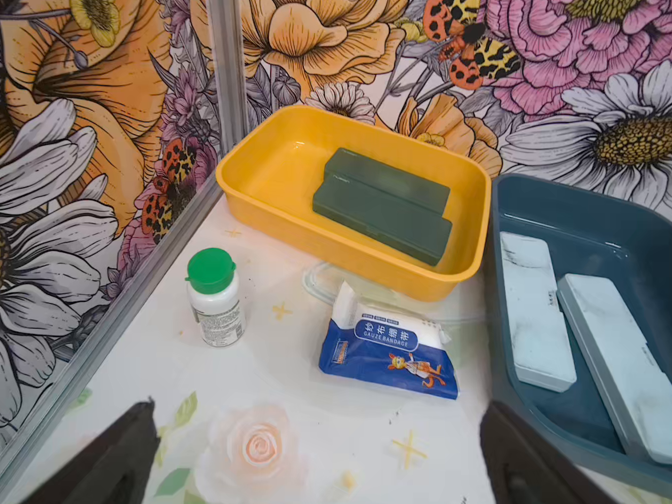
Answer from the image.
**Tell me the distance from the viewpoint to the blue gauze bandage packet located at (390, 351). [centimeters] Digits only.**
35.1

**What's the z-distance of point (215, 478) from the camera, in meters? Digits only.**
0.290

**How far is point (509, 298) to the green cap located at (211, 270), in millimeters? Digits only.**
337

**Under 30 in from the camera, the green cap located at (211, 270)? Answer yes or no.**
yes

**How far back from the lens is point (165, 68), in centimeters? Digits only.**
40.4

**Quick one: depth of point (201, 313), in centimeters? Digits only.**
30.6

